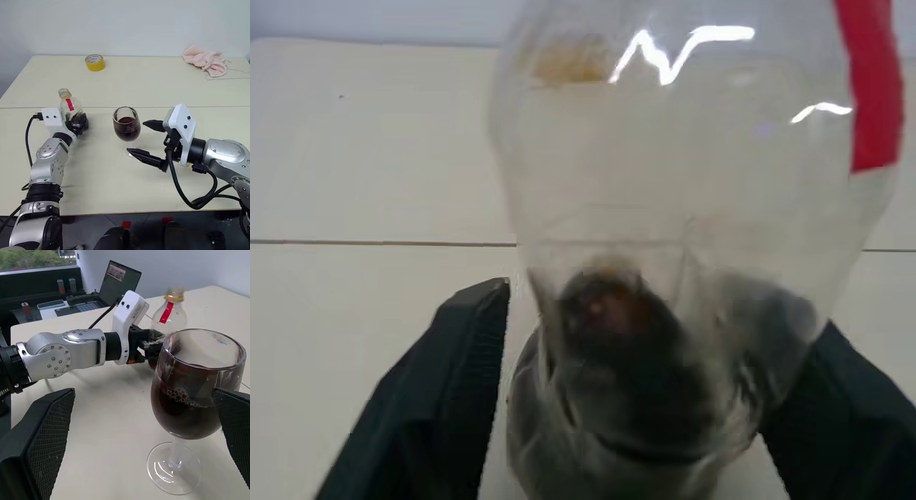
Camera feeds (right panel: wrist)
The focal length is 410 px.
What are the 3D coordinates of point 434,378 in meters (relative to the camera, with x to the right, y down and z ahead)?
(-0.022, 0.019, 0.062)

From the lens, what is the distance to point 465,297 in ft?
0.271

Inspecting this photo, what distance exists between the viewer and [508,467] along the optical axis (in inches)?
4.16

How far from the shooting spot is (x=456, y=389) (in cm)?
6.3

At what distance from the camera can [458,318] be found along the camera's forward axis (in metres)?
0.074

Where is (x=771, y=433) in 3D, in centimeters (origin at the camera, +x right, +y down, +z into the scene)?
(3.6, 3.4, 7.8)

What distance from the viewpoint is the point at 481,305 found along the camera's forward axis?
0.260 ft

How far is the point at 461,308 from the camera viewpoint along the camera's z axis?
7.8 centimetres

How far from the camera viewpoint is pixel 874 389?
64 millimetres

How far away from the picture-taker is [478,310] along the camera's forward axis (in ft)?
0.253

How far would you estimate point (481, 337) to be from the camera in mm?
75
